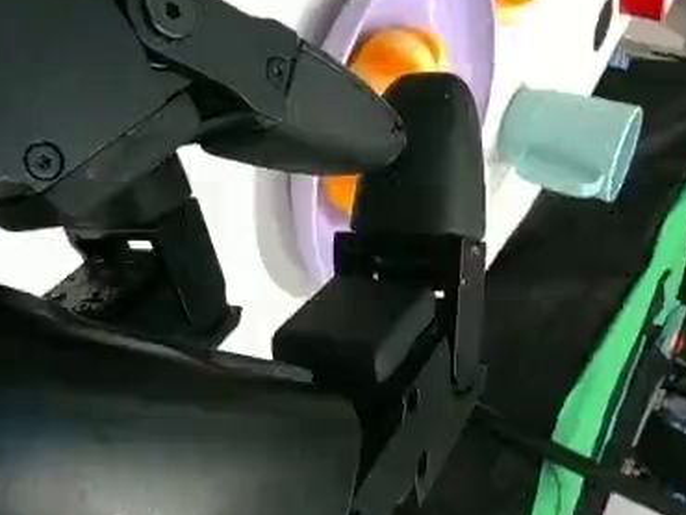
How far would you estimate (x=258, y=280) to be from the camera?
0.347 m

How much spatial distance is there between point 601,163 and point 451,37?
181 millimetres

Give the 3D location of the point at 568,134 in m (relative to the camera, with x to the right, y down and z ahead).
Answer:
(0.172, -0.094, 0.547)

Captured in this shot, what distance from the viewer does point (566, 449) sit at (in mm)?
891

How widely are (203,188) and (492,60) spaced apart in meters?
0.225

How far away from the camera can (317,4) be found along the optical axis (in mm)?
318

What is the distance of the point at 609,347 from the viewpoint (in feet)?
3.178

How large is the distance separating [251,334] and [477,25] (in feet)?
0.724

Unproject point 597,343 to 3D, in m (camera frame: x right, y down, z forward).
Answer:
(0.335, 0.113, 0.945)

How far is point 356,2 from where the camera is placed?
0.298m

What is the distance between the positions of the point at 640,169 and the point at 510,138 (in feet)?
1.895

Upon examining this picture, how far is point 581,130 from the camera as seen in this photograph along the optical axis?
0.543 meters

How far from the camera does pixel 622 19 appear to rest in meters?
0.816

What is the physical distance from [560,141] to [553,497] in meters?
0.544

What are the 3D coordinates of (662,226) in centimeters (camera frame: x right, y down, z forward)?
(45.6, -4.4, 101.7)

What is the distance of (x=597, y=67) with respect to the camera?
2.602 feet

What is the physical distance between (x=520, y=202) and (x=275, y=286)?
1.266 ft

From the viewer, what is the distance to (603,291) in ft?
3.211
